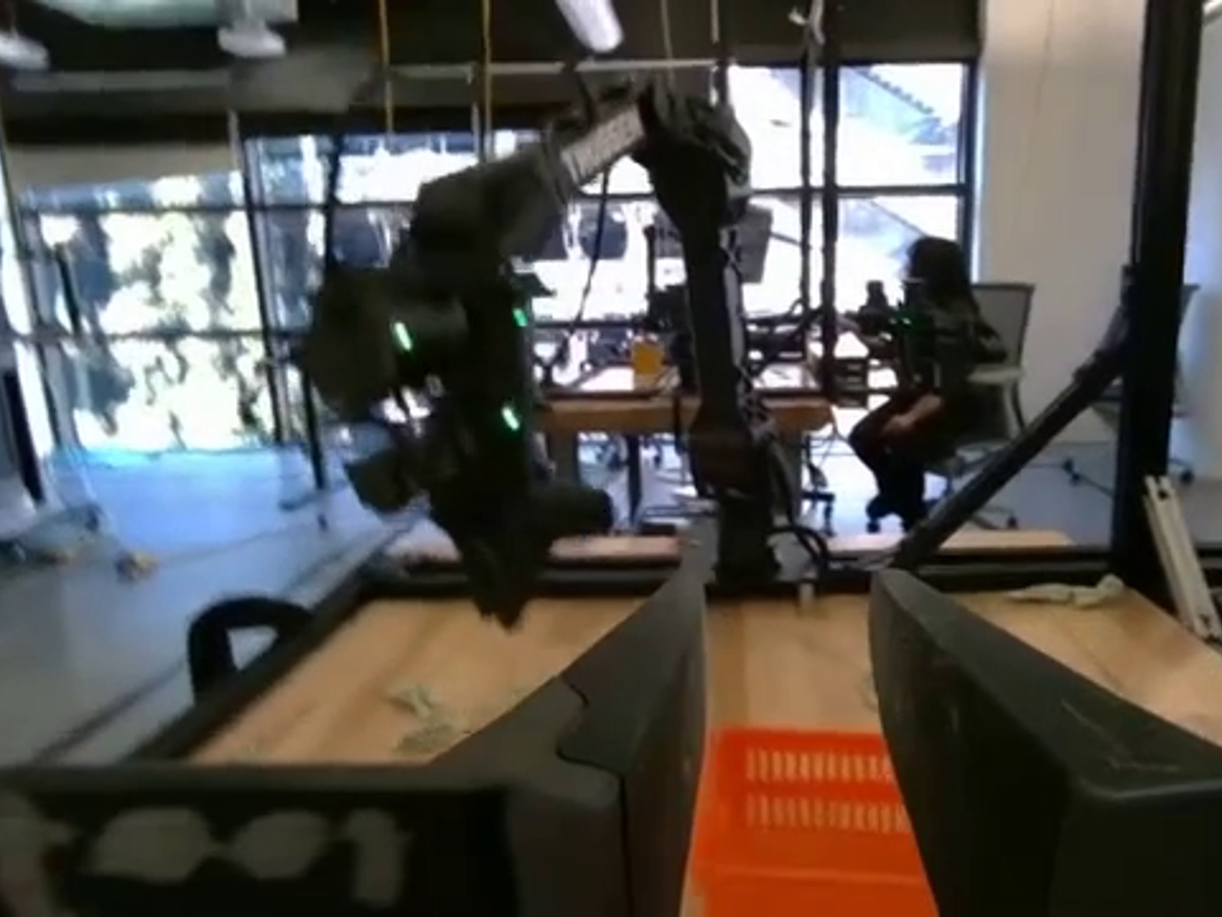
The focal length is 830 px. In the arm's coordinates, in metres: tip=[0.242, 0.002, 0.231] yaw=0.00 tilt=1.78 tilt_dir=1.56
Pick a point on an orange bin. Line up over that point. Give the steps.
Orange bin: pixel (803, 839)
Spot straight below the gripper: below the image
Offset right in the image: about 0.026 m
Offset up in the image: about 0.290 m
Image right, in the arm's axes = (cos(yaw), sin(yaw)) = (cos(0.00), sin(0.00)) = (1.000, 0.000)
Image up, in the arm's axes = (-sin(yaw), cos(yaw)) = (0.000, 1.000)
Move = offset right * image right + offset up * image up = 0.026 * (1.000, 0.000) + 0.290 * (0.000, 1.000) = (0.026, 0.290) m
Goal = tip + move = (0.242, 0.002) + (0.026, 0.290) = (0.268, 0.292) m
Length of the move = sqrt(0.026^2 + 0.290^2) = 0.291 m
Lined up to begin with (within 0.02 m)? 0.291 >= 0.02, so no
